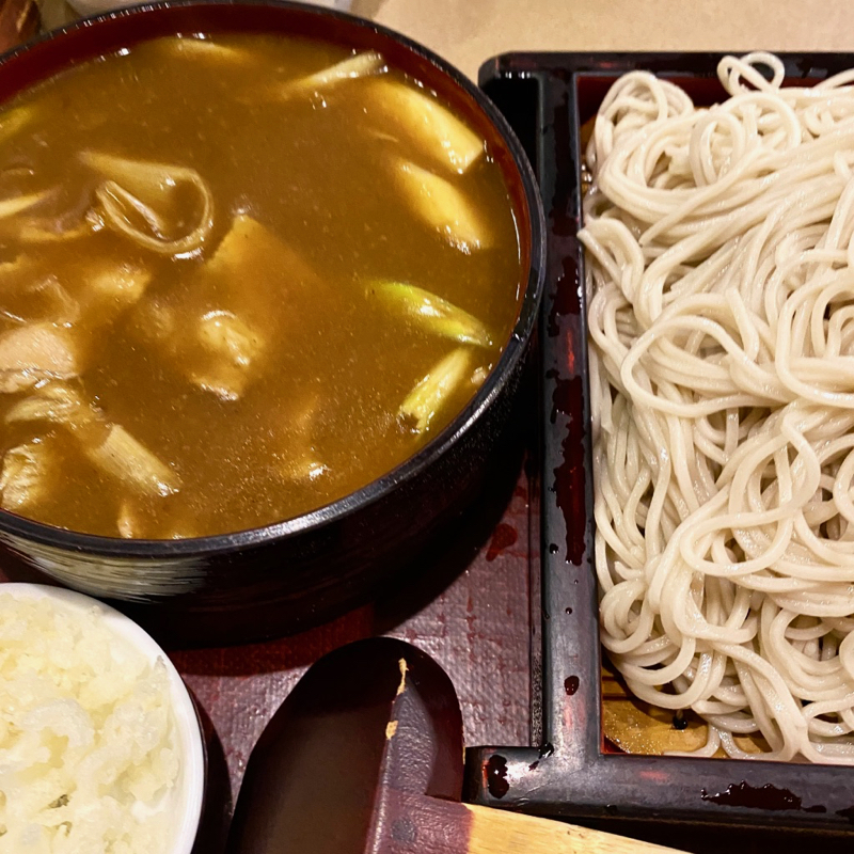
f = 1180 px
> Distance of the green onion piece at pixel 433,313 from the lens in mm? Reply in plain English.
I'd say 339 millimetres.
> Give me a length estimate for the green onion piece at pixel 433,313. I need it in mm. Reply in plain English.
About 37 millimetres.
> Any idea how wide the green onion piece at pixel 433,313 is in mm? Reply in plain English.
Roughly 10 millimetres.
